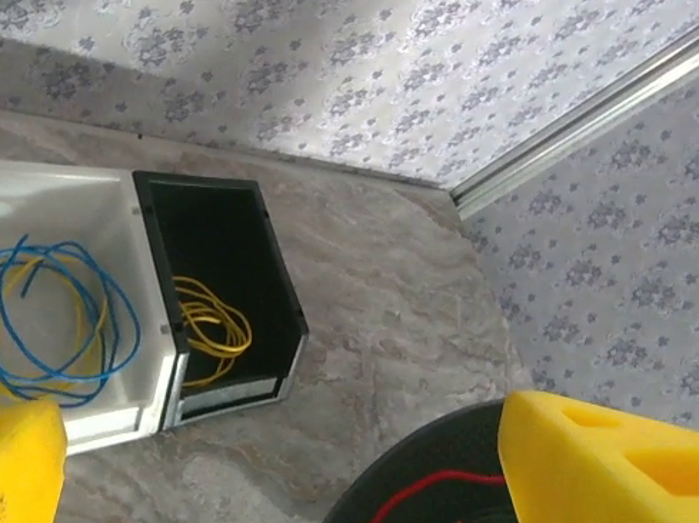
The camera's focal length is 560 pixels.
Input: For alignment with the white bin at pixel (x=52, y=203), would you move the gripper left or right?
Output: Going by the photo, left.
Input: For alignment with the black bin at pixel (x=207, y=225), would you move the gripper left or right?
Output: Going by the photo, left.
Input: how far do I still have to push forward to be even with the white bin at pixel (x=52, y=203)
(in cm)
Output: That'd be 29.4 cm.
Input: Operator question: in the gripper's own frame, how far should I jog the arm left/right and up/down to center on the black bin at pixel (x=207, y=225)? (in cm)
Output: You'd move 6.2 cm left and 15.6 cm down.
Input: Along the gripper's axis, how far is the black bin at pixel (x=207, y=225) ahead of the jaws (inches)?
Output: Around 15.2 in to go.
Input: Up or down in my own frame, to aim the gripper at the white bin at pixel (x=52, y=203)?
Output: You'd move down.
